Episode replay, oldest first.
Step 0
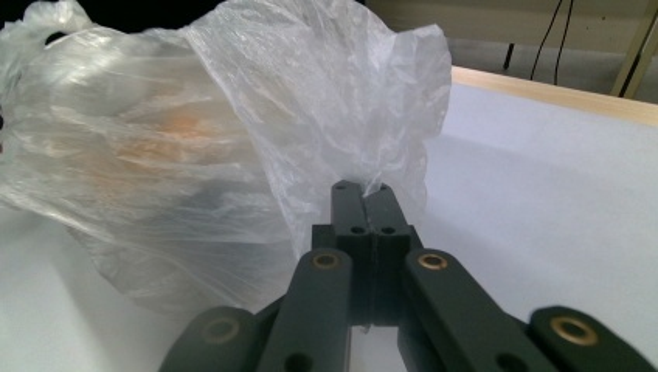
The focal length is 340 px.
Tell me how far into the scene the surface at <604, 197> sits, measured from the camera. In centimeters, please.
23.6 centimeters
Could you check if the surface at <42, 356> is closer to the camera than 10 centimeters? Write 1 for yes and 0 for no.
0
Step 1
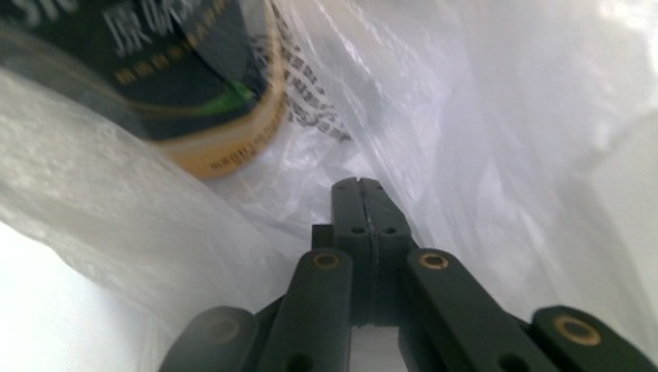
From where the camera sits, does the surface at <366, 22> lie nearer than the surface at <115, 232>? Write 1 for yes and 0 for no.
0
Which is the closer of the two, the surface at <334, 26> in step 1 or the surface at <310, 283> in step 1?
the surface at <310, 283> in step 1
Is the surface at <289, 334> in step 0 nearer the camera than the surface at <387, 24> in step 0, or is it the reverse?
the surface at <289, 334> in step 0
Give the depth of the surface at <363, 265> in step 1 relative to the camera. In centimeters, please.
8.1 centimeters
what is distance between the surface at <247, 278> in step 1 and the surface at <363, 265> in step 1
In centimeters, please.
5.3 centimeters
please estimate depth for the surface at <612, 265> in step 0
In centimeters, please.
20.2 centimeters
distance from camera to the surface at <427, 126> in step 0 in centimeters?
15.8 centimeters
